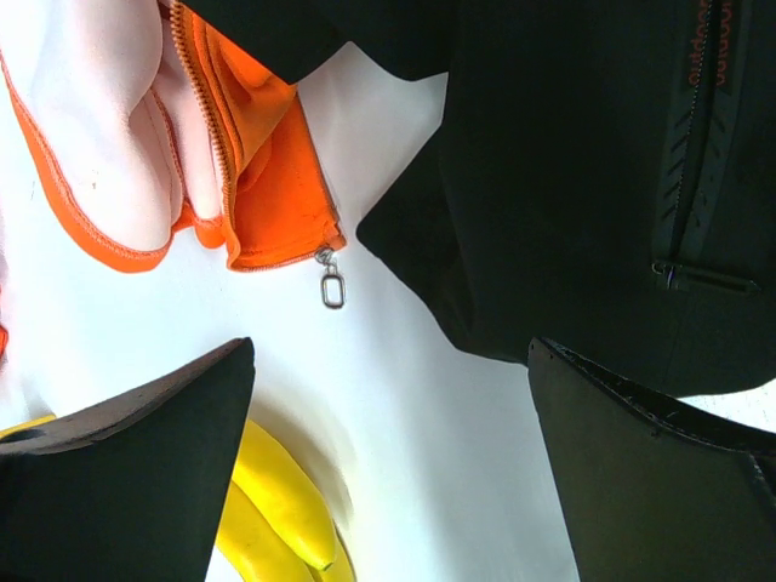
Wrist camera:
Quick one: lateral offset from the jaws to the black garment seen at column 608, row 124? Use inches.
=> Right by 3.1 inches
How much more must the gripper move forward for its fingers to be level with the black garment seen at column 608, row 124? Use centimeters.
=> Approximately 7.3 centimeters
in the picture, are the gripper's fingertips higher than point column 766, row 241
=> No
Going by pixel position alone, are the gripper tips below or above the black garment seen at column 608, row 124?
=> Below
